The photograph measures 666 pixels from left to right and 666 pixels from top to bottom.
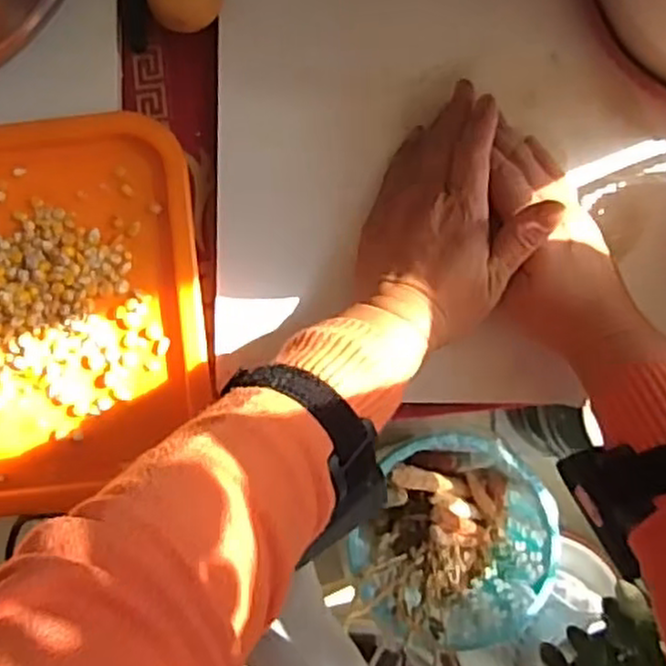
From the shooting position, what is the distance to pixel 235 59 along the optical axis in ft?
1.48

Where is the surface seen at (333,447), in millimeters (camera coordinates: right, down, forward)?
(-2, 51, 345)

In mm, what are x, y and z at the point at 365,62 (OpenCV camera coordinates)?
(19, -179, 460)

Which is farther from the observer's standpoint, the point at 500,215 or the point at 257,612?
the point at 500,215

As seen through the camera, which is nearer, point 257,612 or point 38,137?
point 257,612

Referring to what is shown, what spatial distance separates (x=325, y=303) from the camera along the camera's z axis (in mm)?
461

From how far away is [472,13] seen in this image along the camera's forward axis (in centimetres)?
46.2

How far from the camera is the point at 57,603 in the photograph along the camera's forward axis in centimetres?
22.7

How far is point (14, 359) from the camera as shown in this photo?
42.8cm

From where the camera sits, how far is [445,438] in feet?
3.45

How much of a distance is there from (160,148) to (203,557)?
0.26m

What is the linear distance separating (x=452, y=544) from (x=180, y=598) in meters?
0.89

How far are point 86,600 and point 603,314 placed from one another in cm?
30.9

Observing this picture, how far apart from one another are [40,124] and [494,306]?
299 mm

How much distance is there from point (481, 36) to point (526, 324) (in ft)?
0.63

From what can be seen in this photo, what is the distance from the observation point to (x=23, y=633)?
0.21 meters

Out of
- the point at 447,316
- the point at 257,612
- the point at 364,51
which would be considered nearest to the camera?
the point at 257,612

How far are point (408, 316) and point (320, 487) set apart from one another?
0.377ft

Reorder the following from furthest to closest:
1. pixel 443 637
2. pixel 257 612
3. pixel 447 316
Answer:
1. pixel 443 637
2. pixel 447 316
3. pixel 257 612

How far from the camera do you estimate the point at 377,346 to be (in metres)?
0.38

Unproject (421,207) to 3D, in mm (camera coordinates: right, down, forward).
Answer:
(48, -75, 419)

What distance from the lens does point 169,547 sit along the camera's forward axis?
0.854ft

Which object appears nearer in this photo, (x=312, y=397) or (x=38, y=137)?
(x=312, y=397)
